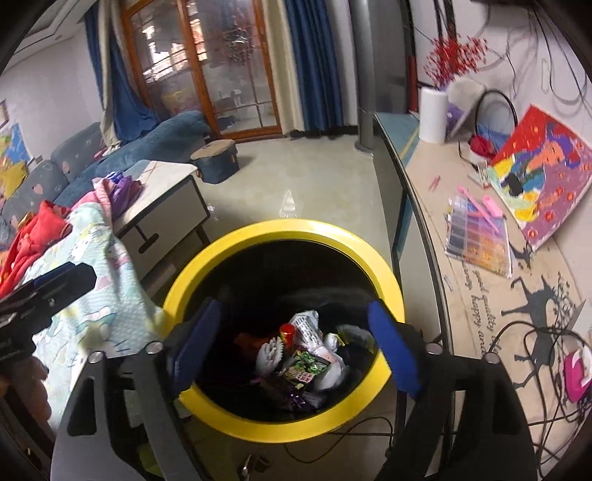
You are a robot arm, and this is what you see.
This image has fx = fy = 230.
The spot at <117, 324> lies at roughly 170 mm from the camera.
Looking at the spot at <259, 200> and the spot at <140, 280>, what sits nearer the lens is the spot at <140, 280>.
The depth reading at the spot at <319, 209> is 1145 mm.
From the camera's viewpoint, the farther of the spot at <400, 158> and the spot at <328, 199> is the spot at <328, 199>.
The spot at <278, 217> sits 1151 mm from the camera.
